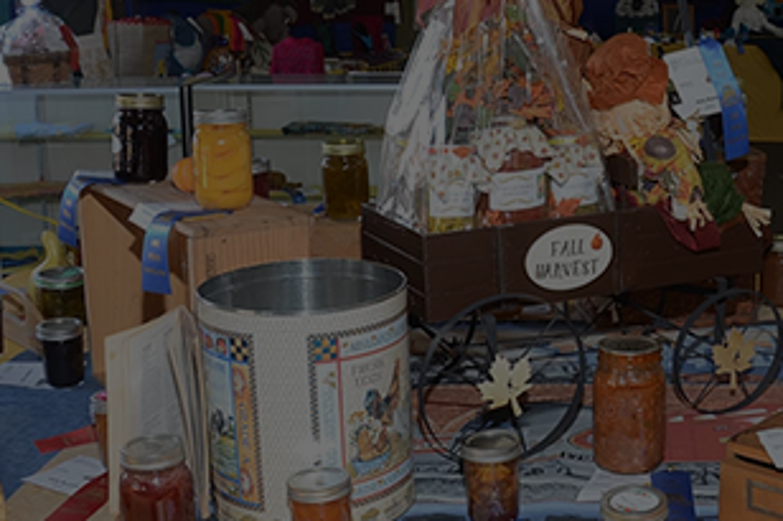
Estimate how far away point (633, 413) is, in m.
1.523
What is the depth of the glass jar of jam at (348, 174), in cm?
203.7
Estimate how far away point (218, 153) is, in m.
1.766
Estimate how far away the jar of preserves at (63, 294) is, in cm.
212.1
